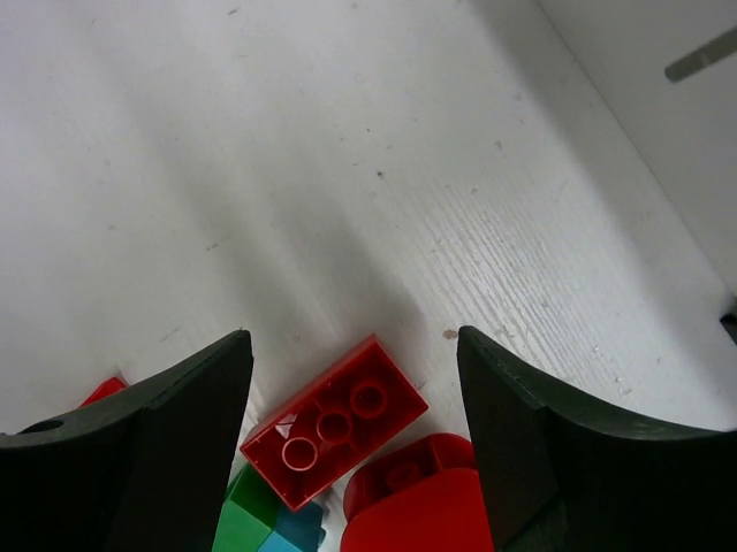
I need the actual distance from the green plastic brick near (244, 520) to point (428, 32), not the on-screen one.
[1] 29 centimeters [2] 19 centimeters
[2]

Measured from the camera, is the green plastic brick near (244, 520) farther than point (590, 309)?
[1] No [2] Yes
[1]

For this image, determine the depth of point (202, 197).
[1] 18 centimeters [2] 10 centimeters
[1]

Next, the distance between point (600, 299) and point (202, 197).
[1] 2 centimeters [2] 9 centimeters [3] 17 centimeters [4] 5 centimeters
[3]

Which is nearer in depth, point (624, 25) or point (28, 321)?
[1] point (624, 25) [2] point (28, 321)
[1]

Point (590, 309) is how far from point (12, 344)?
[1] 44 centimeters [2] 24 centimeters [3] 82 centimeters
[2]

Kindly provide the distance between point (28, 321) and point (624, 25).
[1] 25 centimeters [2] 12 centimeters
[1]

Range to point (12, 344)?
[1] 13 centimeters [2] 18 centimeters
[2]

